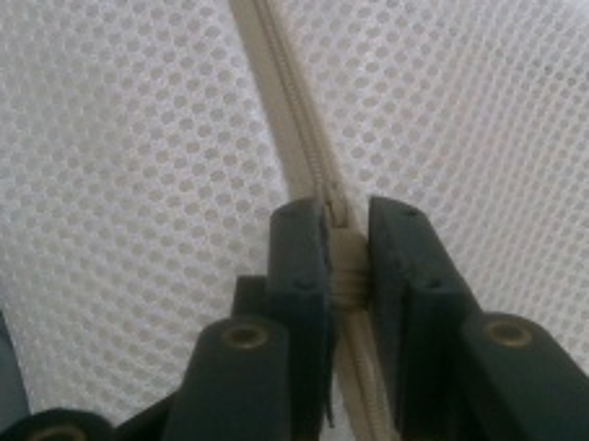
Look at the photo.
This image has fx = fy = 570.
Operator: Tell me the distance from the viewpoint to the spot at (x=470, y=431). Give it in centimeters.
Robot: 6.7 centimeters.
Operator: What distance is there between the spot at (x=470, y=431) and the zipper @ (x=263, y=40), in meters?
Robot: 0.079 meters.
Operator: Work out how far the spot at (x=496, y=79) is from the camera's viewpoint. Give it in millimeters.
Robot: 151 millimeters.
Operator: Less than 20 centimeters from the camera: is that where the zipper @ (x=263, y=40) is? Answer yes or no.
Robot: Yes.
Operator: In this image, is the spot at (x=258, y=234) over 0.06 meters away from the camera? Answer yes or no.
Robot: Yes.
